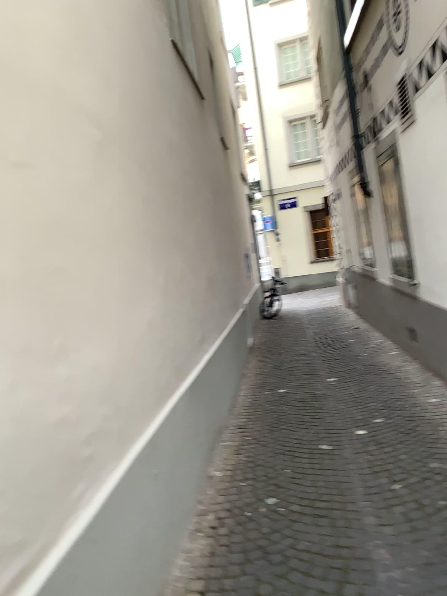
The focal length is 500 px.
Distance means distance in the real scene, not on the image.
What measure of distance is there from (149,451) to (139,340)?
21.4 inches

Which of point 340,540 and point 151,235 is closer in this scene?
point 340,540

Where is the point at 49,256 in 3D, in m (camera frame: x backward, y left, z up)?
(-1.69, 0.60, 0.14)

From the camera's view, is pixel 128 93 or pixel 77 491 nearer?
pixel 77 491

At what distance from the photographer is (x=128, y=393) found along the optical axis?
2.25 m

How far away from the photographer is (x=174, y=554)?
2459 mm

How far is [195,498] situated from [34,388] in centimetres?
188

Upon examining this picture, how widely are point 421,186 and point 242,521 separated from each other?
11.3 ft

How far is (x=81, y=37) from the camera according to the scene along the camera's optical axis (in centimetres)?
220

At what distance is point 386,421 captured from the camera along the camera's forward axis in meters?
4.08

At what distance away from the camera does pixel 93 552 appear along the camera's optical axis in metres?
1.65

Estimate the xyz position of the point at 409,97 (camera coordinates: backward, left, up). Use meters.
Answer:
(-4.55, -1.70, 1.82)

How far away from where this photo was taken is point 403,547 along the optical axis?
95.7 inches

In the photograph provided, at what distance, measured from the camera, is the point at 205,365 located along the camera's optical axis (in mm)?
3943

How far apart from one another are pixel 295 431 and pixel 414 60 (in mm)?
3307

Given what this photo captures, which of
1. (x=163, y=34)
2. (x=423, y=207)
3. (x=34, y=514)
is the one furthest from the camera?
(x=423, y=207)

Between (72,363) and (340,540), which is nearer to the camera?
(72,363)

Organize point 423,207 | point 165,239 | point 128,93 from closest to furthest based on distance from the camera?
point 128,93, point 165,239, point 423,207

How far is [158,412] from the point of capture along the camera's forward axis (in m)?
2.63

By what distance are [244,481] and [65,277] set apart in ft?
6.95

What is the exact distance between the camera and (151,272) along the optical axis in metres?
2.85

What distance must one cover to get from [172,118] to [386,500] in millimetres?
3111

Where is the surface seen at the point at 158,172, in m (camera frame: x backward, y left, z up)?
(-3.25, 0.43, 0.81)
